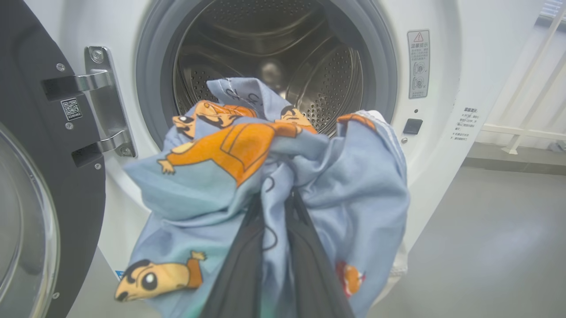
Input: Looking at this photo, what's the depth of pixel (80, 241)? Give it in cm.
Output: 23.7 cm.
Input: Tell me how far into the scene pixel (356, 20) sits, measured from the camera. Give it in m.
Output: 0.231 m.
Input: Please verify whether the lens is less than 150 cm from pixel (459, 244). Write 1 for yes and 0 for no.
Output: 1
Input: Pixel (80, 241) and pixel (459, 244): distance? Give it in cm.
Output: 94.7 cm.
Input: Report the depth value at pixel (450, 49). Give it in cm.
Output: 24.4 cm.
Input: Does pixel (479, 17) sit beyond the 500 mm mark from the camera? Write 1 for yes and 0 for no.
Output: 0
